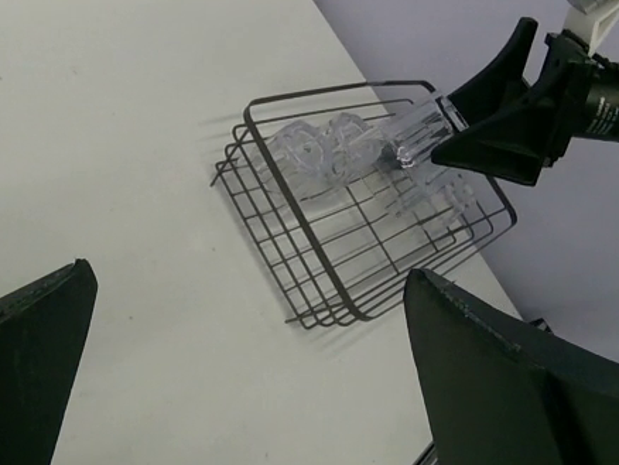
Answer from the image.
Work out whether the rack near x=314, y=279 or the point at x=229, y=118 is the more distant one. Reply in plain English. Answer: The point at x=229, y=118 is further.
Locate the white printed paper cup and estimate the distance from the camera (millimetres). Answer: I can't answer that: there isn't a white printed paper cup in the photo.
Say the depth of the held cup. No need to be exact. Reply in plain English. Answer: It's about 480 mm away.
